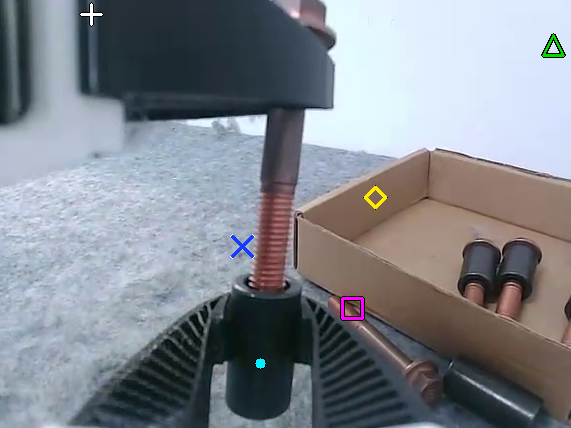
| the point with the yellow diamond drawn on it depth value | 29.6 centimetres |
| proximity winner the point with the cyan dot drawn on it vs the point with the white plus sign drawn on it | The point with the white plus sign drawn on it |
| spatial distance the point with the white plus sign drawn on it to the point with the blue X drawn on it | 24.8 centimetres |
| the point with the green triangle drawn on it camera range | 33.8 centimetres |
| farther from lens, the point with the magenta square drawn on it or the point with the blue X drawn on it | The point with the blue X drawn on it |
